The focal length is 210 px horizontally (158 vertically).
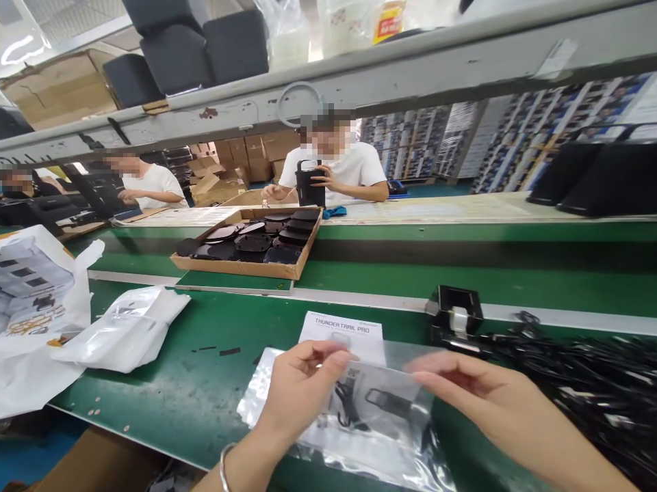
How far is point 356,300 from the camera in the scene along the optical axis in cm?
45.7

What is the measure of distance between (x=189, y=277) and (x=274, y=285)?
0.786 ft

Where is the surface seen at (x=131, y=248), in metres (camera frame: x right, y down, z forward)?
(-1.115, 0.020, 0.978)

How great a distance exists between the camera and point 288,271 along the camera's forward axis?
455 millimetres

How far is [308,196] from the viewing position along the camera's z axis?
87.5cm

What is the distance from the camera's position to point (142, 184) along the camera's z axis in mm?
1218

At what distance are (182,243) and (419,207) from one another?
87.7 centimetres

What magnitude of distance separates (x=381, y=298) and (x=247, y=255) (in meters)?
0.320

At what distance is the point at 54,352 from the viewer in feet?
0.801

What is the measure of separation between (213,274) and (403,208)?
787 mm

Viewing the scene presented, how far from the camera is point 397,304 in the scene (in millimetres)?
457

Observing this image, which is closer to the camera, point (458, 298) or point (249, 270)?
point (458, 298)

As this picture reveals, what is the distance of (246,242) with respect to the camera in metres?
0.547

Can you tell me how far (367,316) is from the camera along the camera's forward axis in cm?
42.0

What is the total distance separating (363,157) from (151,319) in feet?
3.585

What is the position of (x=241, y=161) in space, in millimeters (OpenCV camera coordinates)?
(-1937, -2561, 4504)

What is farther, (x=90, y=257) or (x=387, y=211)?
(x=387, y=211)

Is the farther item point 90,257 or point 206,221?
point 206,221

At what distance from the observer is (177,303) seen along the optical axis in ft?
1.246

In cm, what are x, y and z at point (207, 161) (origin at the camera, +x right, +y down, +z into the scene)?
(-246.1, -233.7, 394.9)

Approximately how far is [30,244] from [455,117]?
450.5cm
